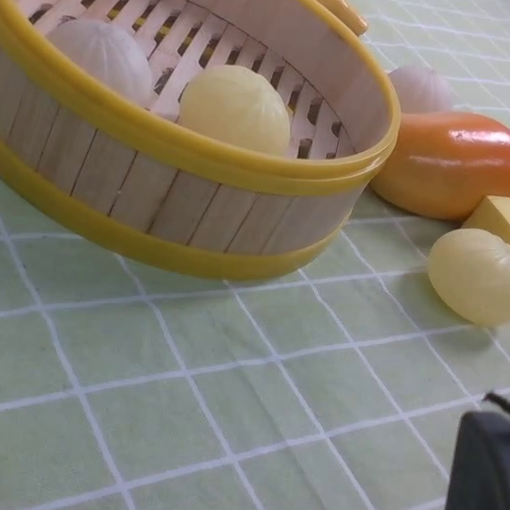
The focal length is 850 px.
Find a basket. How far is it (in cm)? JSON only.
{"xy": [208, 209], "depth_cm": 35.0}
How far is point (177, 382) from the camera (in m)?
0.325
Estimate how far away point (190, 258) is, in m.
0.367
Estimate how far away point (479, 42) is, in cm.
76.0
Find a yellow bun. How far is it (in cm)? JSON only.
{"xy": [476, 267], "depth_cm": 41.8}
